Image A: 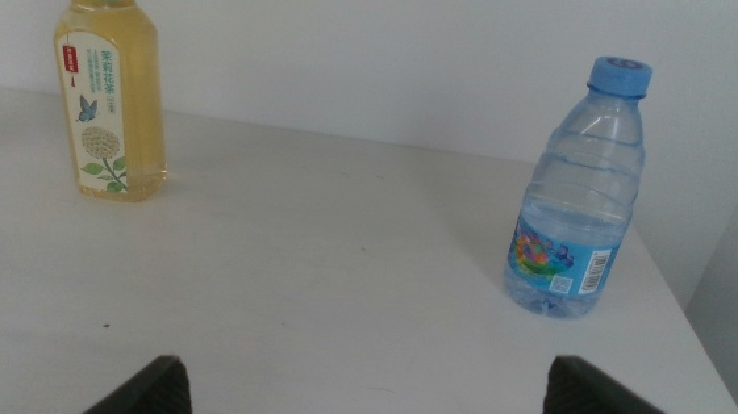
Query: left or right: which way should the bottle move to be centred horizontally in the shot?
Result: left
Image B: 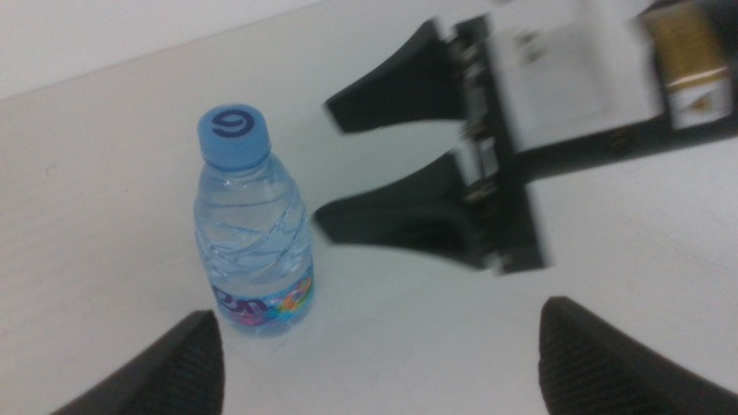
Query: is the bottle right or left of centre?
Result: left
